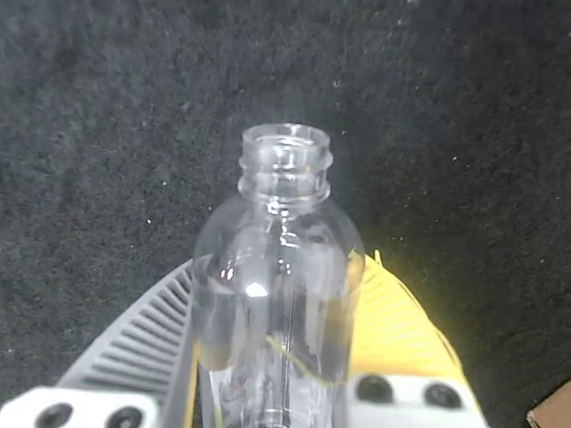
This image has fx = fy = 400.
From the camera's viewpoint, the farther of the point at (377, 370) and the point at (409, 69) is the point at (409, 69).
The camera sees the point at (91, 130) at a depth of 0.11 meters.
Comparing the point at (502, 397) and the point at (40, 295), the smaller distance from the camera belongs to the point at (40, 295).
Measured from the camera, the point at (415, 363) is 0.08 meters away.
